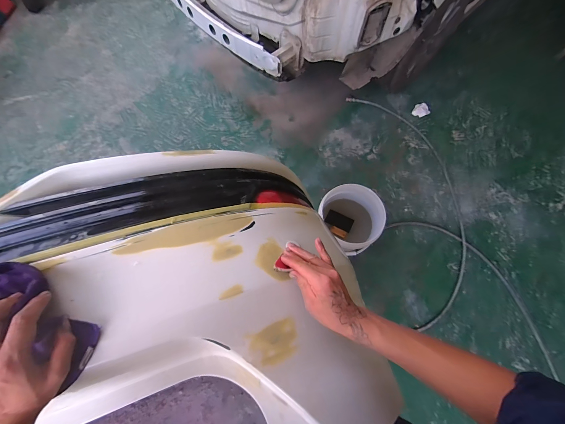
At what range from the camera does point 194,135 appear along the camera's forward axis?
164.2 cm

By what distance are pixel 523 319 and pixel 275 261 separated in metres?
1.499

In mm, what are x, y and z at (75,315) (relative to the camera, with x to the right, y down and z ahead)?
(-277, 139, 334)

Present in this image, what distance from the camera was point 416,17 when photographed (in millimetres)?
1108

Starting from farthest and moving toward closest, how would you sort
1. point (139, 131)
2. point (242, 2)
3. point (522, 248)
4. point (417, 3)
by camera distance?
1. point (139, 131)
2. point (522, 248)
3. point (242, 2)
4. point (417, 3)

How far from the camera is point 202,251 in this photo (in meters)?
0.406

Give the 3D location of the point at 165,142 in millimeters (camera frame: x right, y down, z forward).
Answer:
(-752, -448, 1627)

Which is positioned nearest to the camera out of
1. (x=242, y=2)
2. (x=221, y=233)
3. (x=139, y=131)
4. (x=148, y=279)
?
(x=148, y=279)

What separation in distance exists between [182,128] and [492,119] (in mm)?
1951

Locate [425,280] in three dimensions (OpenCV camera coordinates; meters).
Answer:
(0.751, 0.363, 1.331)

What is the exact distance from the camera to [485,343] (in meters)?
1.224

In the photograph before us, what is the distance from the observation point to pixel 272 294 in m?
0.422

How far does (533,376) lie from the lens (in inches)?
11.78

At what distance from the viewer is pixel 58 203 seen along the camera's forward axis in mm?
413

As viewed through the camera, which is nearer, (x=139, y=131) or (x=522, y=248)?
(x=522, y=248)

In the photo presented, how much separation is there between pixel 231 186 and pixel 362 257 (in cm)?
109.9

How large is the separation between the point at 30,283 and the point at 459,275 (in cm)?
162.1

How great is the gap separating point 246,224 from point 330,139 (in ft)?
4.342

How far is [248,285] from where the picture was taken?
0.411 meters

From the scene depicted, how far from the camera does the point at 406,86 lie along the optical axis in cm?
165.2

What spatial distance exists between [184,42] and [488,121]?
7.025 ft

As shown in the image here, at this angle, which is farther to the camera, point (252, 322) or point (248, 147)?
point (248, 147)
